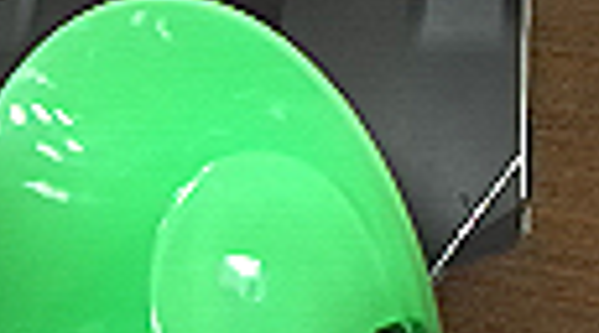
the point at 153,278 depth value ... 0.20 meters.
range to the green bowl located at 179,210 ... 0.19 meters.
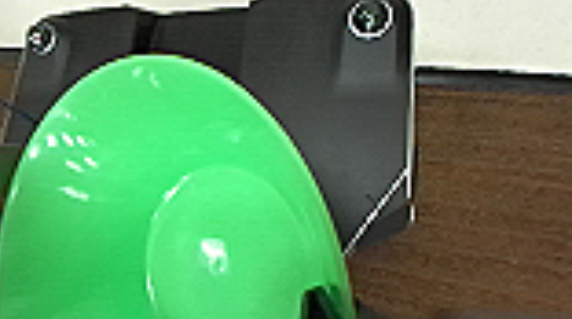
the light green bowl located at 155,214 depth value ... 0.19 meters.
range to the point at 115,89 ... 0.16 meters.
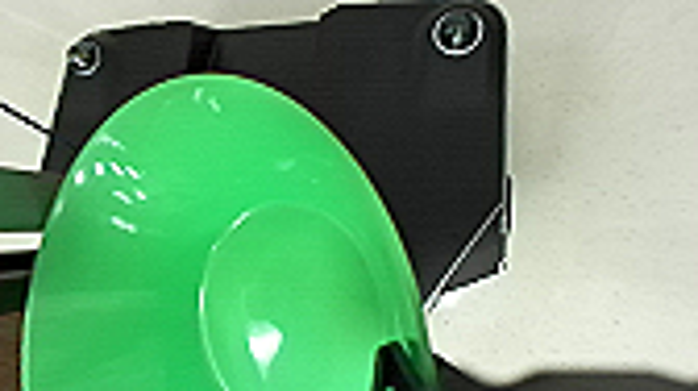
the green bowl located at 222,243 depth value ... 0.18 meters.
range to the point at 172,347 ... 0.18 meters.
